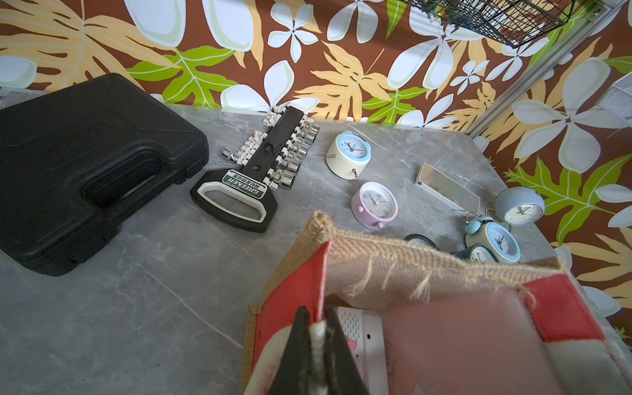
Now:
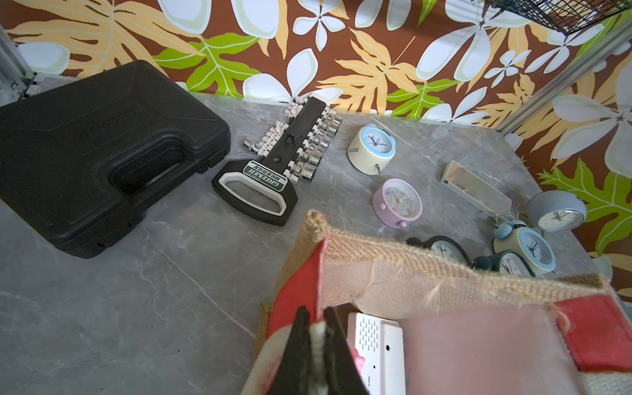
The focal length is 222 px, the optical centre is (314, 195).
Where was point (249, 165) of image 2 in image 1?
[228, 174]
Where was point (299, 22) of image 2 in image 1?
[273, 36]
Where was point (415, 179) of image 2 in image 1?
[391, 182]
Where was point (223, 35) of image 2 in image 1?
[199, 48]
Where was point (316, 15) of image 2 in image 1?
[289, 29]
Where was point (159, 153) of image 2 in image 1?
[134, 165]
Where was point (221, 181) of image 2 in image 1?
[200, 191]
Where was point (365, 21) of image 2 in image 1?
[336, 35]
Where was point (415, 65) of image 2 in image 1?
[386, 75]
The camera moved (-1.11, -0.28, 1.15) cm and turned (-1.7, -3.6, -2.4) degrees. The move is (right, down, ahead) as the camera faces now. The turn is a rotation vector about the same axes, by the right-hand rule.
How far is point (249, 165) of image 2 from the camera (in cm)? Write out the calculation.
Match in image 1: (228, 174)
Lens distortion: small
Without the rotation = (228, 174) rotated by (1.7, 3.6, 2.4) degrees = (244, 165)
Disparity in x = 244 − 249 = -5 px, too small to triangulate
Depth by eye ≈ 36.6 cm
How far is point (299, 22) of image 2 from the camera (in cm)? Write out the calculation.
Match in image 1: (273, 36)
Lens distortion: small, but non-square pixels can throw off triangulation
Depth by eye ≈ 39.5 cm
